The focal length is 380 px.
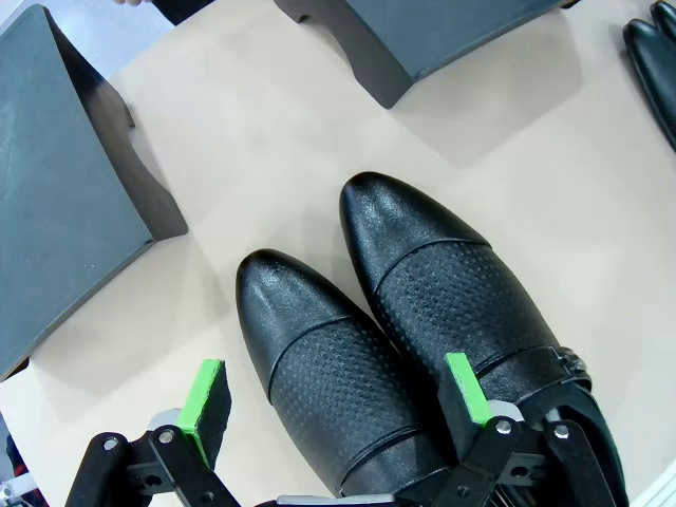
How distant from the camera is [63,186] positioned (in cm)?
20.1

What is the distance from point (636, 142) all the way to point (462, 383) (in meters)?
0.29

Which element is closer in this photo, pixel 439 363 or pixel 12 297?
pixel 439 363

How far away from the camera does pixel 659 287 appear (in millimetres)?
229

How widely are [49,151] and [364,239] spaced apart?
0.720ft

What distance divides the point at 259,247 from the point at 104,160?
0.402 ft

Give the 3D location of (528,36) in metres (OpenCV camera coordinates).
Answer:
(0.167, -0.194, 0.265)

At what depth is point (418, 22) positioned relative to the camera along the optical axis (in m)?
0.20

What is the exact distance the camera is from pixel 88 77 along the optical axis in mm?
231

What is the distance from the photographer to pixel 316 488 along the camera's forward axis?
0.24 m

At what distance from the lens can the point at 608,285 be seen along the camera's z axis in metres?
0.23

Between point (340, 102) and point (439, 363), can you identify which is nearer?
point (439, 363)

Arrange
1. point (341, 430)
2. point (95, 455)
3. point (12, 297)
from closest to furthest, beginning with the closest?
1. point (95, 455)
2. point (341, 430)
3. point (12, 297)

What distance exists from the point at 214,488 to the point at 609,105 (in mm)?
367

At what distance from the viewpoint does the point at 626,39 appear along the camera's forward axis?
23.5 cm

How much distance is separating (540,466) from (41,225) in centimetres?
29.0

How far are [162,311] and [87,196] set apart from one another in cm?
10.4

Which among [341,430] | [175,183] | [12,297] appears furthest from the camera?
[175,183]

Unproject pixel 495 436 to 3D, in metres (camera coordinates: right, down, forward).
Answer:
(0.042, 0.047, 0.088)

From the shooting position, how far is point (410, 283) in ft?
0.66

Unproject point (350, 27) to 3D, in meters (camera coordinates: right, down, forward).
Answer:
(0.008, -0.152, 0.221)

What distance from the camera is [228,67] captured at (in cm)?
28.8
